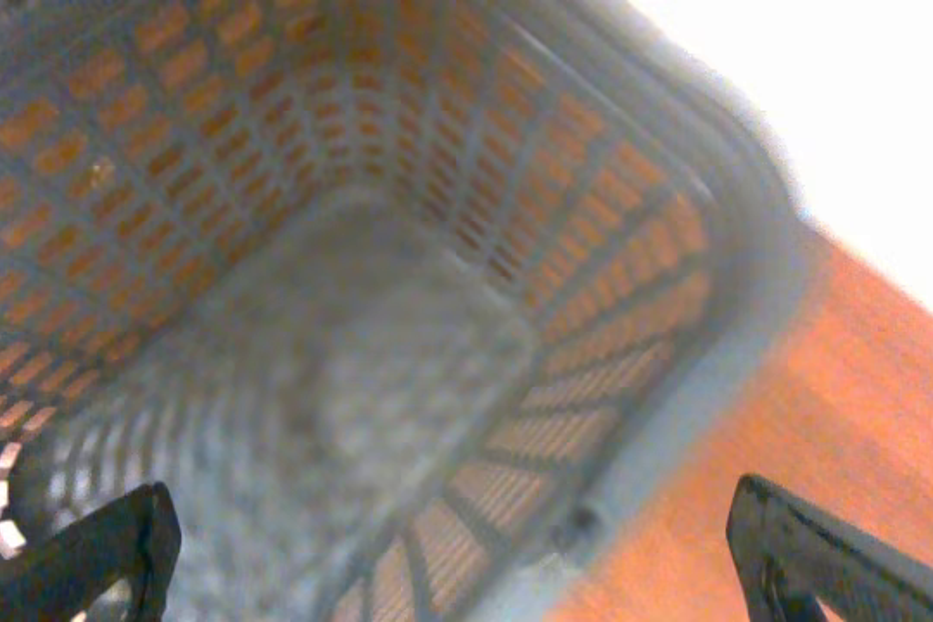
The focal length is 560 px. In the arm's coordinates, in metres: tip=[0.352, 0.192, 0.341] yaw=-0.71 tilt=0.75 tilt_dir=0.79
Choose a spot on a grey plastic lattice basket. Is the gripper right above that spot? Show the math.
Grey plastic lattice basket: at (323, 244)
Where the gripper would land: (429, 489)
Gap right in the image ≈ -0.089 m
Gap up in the image ≈ 0.189 m
Image right, in the arm's axes = (cos(yaw), sin(yaw)) = (cos(-0.71), sin(-0.71)) = (0.758, -0.652)
Image up, in the arm's axes = (-sin(yaw), cos(yaw)) = (0.652, 0.758)
Move = gap right × image right + gap up × image up = -0.089 × (0.758, -0.652) + 0.189 × (0.652, 0.758) = (0.056, 0.201) m
Goal = tip + move = (0.352, 0.192) + (0.056, 0.201) = (0.408, 0.393) m
Length of the move = √(0.056² + 0.201²) = 0.209 m
Lined up (within 0.02 m)? 0.209 ≥ 0.02, so no
